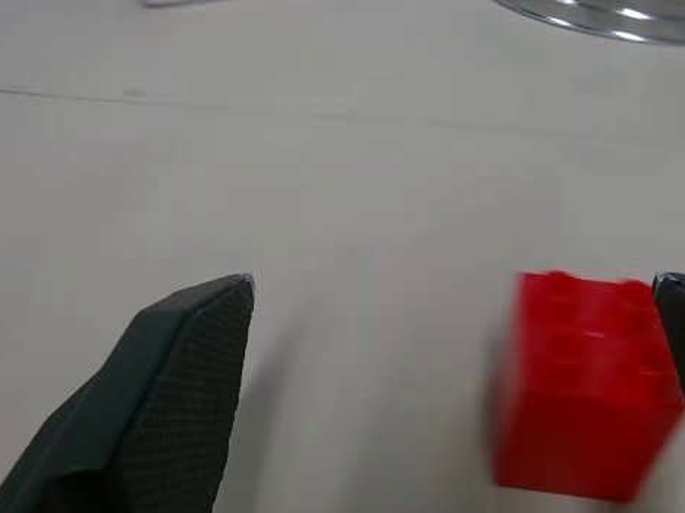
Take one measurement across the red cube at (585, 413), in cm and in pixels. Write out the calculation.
Actual span ≈ 4.3 cm
Opposite edges: (575, 495), (602, 281)
Span in the image = sqrt((602 - 575)^2 + (495 - 281)^2) = 216 px
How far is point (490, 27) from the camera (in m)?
0.322
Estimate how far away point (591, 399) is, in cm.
9.8
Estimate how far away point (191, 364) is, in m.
0.073
